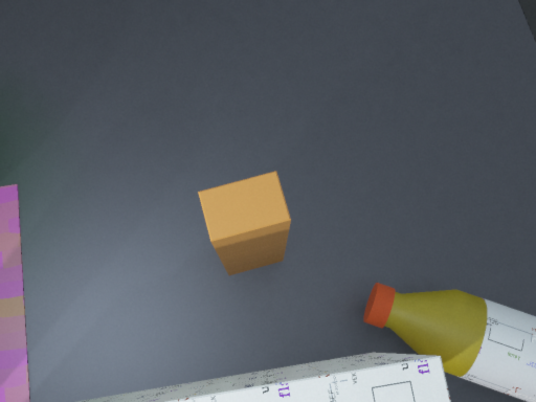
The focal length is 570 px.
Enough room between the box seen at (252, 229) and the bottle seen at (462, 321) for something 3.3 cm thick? Yes.
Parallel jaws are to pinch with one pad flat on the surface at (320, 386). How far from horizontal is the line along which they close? About 90°.
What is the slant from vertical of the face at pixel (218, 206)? About 90°.
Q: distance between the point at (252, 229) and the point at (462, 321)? About 17.2 cm.
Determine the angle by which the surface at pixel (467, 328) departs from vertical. About 87°.
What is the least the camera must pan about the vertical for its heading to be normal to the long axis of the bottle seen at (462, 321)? About 19°.
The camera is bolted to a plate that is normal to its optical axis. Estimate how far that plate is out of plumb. About 76°.
